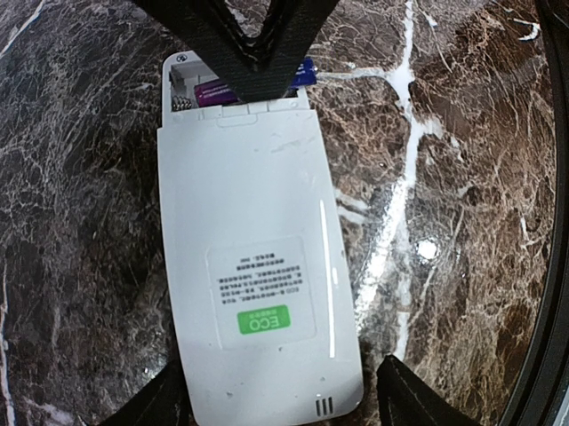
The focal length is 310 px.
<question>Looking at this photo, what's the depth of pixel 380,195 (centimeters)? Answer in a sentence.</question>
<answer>The camera sees pixel 380,195 at a depth of 11.2cm.</answer>
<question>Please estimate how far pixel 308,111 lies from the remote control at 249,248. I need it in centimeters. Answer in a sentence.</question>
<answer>The direct distance between pixel 308,111 and the remote control at 249,248 works out to 4.9cm.</answer>
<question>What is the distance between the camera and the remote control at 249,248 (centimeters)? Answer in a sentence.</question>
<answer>The picture puts the remote control at 249,248 at a depth of 8.8cm.</answer>
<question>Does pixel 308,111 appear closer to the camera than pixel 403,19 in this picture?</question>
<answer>Yes.</answer>
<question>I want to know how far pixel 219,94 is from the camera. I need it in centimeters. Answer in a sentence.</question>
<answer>As far as I can tell, pixel 219,94 is 9.8cm from the camera.</answer>
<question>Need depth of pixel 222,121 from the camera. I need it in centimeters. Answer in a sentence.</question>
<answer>Pixel 222,121 lies at roughly 9.5cm from the camera.</answer>
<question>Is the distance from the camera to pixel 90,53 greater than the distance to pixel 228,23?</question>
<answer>Yes.</answer>
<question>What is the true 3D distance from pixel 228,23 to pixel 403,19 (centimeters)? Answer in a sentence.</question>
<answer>The Euclidean distance from pixel 228,23 to pixel 403,19 measures 11.1cm.</answer>
